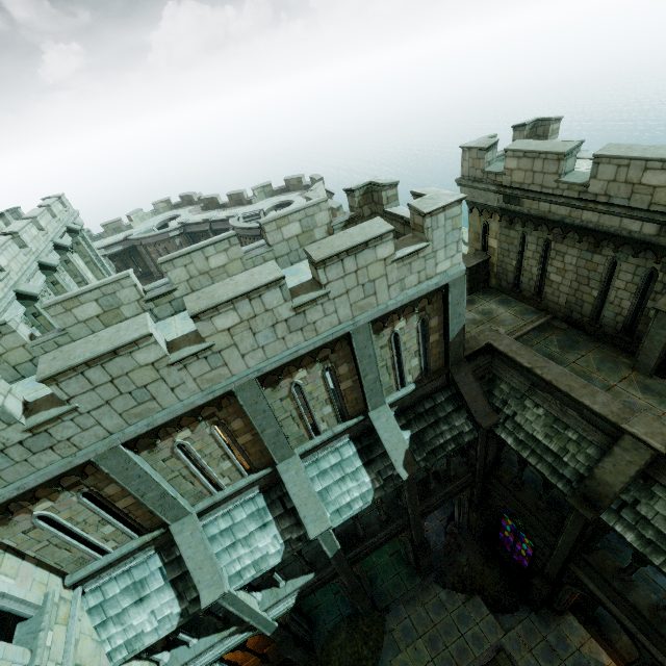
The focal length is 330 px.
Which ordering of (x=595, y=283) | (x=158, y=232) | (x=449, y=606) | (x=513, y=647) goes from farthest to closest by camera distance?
(x=158, y=232), (x=449, y=606), (x=513, y=647), (x=595, y=283)

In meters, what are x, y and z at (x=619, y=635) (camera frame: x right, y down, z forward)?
(11.68, 12.32, 13.57)

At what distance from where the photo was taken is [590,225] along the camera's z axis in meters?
10.1

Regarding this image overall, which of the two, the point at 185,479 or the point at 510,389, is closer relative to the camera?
the point at 185,479

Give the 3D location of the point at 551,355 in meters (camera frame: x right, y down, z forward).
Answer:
(7.65, 0.79, 11.69)

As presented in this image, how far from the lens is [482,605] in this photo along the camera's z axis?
1482cm

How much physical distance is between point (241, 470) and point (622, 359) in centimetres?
1257

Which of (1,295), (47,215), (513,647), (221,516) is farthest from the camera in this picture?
(47,215)

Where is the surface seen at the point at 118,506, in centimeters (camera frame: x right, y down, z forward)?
(-538, 434, 834)

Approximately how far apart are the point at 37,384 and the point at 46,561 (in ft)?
14.3

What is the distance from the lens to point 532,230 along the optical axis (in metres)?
12.2

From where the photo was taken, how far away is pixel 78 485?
7570 millimetres

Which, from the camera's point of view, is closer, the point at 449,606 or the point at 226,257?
the point at 226,257

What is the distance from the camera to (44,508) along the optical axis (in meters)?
7.47

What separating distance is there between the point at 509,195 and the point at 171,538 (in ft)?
51.7

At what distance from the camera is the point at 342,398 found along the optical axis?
998cm

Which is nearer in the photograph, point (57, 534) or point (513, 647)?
point (57, 534)

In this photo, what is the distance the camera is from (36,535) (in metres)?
7.73

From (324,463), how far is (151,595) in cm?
591

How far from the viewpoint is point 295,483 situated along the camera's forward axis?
32.3 ft

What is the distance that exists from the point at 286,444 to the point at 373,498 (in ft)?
11.9

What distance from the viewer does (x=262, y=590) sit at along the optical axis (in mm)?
11578

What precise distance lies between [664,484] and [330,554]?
374 inches
